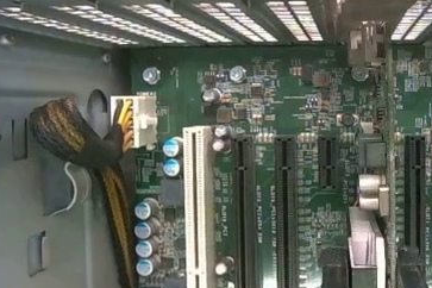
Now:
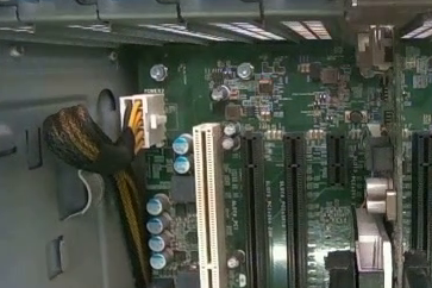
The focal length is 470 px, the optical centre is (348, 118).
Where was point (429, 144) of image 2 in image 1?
[421, 147]
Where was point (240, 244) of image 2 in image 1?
[229, 250]
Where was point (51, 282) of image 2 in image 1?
[31, 279]
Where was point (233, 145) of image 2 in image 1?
[224, 148]
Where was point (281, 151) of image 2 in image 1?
[272, 155]
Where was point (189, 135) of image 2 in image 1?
[180, 137]
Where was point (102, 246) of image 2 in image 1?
[87, 248]
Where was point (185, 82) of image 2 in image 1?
[177, 85]
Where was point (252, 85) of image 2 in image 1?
[245, 88]
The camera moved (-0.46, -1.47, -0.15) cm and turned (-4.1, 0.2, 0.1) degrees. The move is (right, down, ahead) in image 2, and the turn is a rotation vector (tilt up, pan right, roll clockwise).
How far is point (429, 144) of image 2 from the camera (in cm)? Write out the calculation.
Match in image 1: (421, 147)
Lens distortion: small
Corrected for the turn = (421, 147) rotated by (4.1, -0.2, -0.1) degrees = (419, 113)
Shift in y = 113 − 144 = -31 px
Pixels from centre = 113 − 118 = -5 px
Depth = (focal length × move down − pixels from centre × move ahead) / shift = (470 × (-1.47) − (-5) × (-0.15)) / (-31) = (-690.9 − 0.75) / (-31) = -691.65 / (-31) = 22.3 cm
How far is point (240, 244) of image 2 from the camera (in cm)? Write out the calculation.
Match in image 1: (229, 250)
Lens distortion: small
Corrected for the turn = (229, 250) rotated by (4.1, -0.2, -0.1) degrees = (230, 215)
Shift in y = 215 − 244 = -29 px
Pixels from centre = 215 − 118 = 97 px
Depth = (focal length × move down − pixels from centre × move ahead) / shift = (470 × (-1.47) − 97 × (-0.15)) / (-29) = (-690.9 − (-14.55)) / (-29) = -676.35 / (-29) = 23.3 cm
